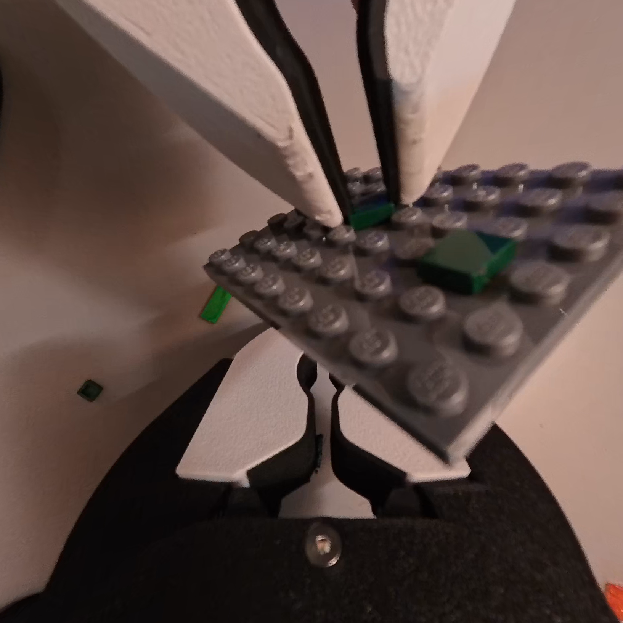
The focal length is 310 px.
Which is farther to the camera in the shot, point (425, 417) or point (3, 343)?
point (3, 343)

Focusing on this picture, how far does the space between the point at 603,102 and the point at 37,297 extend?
0.343 m

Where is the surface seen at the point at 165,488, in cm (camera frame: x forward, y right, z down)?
(6.0, -2.9, 3.6)

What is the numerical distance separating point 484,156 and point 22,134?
249mm

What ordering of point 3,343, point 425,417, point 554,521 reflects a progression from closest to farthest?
point 425,417 < point 554,521 < point 3,343

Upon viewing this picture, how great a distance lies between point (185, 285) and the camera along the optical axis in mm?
164

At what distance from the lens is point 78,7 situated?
1.49 inches

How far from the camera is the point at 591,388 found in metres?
0.172

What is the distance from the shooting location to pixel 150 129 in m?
0.172

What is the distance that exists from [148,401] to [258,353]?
0.307 ft

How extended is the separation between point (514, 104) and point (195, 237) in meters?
0.205

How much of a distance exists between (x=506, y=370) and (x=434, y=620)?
3.8cm

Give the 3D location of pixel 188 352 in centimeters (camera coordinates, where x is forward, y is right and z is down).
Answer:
(16.1, -6.3, 2.2)

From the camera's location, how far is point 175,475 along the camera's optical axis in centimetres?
6.3

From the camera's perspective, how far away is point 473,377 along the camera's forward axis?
2.8 cm

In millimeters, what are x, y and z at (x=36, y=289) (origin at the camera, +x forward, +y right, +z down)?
(159, -136, -10)

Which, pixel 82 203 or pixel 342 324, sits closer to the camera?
pixel 342 324

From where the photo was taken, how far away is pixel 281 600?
0.041 metres

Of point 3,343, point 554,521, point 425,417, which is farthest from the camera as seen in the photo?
point 3,343

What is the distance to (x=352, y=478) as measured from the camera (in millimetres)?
70

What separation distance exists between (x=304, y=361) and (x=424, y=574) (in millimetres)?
61

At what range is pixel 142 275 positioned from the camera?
0.164 metres

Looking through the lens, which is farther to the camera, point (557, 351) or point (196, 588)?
point (557, 351)
